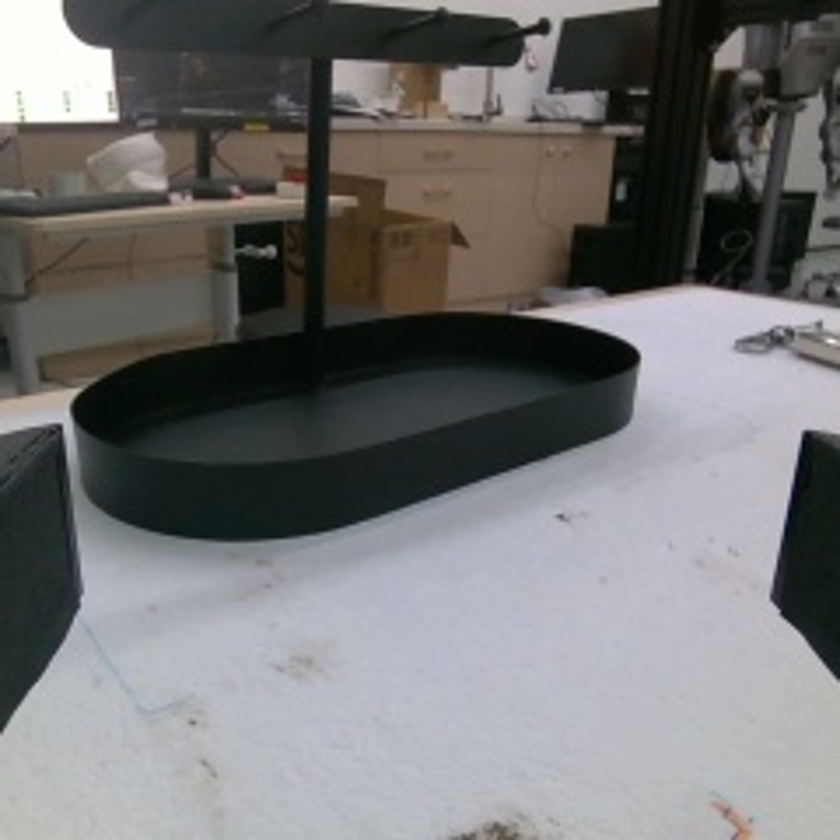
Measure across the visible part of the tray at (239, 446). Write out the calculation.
Actual size: about 25.1 cm
Opposite edges: (83, 467), (633, 382)
Size in pixels = sqrt((633 - 83)^2 + (467 - 382)^2) = 557 px
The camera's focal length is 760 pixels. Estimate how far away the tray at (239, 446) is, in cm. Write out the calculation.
Distance from the camera = focal length * actual size / size in pixels = 760 * 25.1 / 557 = 34.2 cm
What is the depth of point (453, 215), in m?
3.015
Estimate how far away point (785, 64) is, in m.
3.138
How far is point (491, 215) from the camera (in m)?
3.128
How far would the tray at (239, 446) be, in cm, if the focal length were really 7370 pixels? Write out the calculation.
Distance from the camera = focal length * actual size / size in pixels = 7370 * 25.1 / 557 = 332.1 cm
